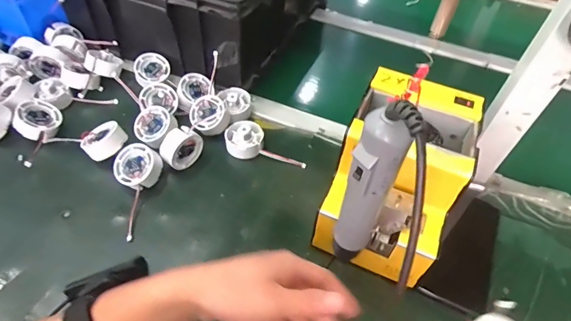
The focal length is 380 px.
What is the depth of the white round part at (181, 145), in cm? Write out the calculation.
Opposite edges: (193, 131), (169, 165)
Real size across the line of sight ≈ 5.8 cm
Size in pixels = √((193 − 169)² + (165 − 131)²) = 42 px
Distance from the camera = focal length × real size ÷ size in pixels = 380 × 5.8 ÷ 42 = 52.5 cm
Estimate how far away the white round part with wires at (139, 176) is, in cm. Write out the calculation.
Opposite edges: (160, 157), (125, 240)
Real size across the line of sight ≈ 11.2 cm
Size in pixels = √((160 − 125)² + (240 − 157)²) = 90 px
Distance from the camera = focal length × real size ÷ size in pixels = 380 × 11.2 ÷ 90 = 47.3 cm
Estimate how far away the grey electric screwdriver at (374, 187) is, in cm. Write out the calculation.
Opposite edges: (411, 103), (337, 256)
Real size across the line of sight ≈ 12.2 cm
Size in pixels = √((411 − 337)² + (256 − 103)²) = 170 px
Distance from the camera = focal length × real size ÷ size in pixels = 380 × 12.2 ÷ 170 = 27.3 cm
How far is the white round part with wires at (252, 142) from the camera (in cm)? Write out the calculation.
Opposite edges: (228, 153), (306, 165)
Real size across the line of sight ≈ 11.4 cm
Size in pixels = √((306 − 228)² + (165 − 153)²) = 79 px
Distance from the camera = focal length × real size ÷ size in pixels = 380 × 11.4 ÷ 79 = 54.8 cm
